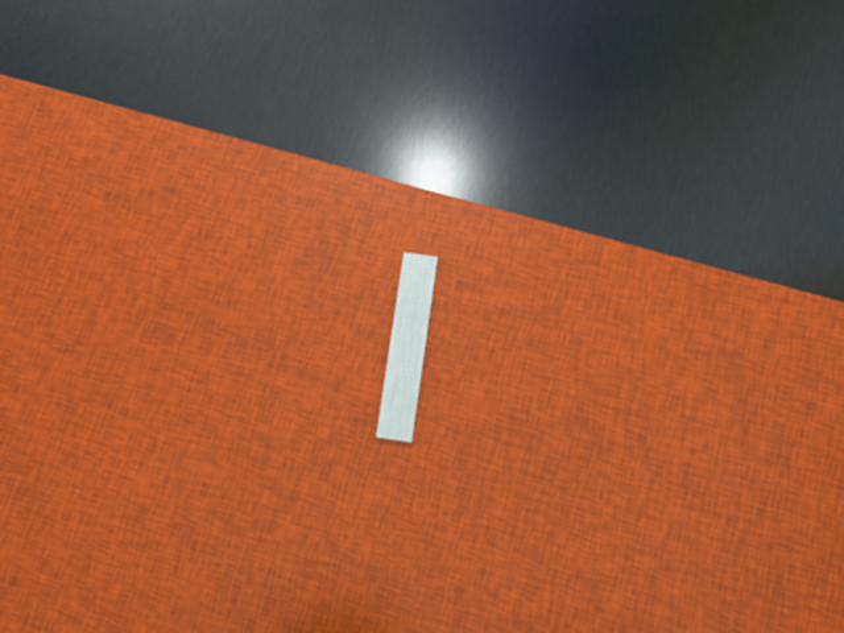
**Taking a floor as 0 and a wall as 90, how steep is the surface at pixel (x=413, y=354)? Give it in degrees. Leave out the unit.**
0

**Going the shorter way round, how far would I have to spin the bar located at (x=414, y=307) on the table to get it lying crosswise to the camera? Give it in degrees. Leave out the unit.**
82

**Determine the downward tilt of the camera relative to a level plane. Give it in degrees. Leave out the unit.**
81

